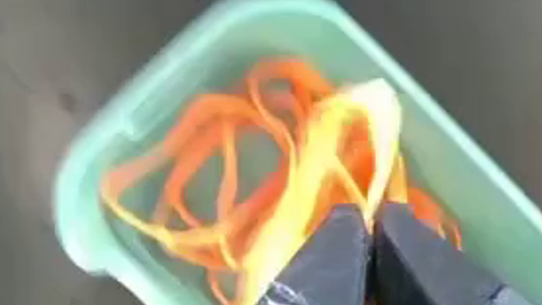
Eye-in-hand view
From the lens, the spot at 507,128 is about 10 in away.
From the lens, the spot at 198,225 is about 9 in away.
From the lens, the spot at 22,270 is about 9 in away.
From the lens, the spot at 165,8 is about 10 in away.
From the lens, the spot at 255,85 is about 9 in away.
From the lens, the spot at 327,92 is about 9 in away.
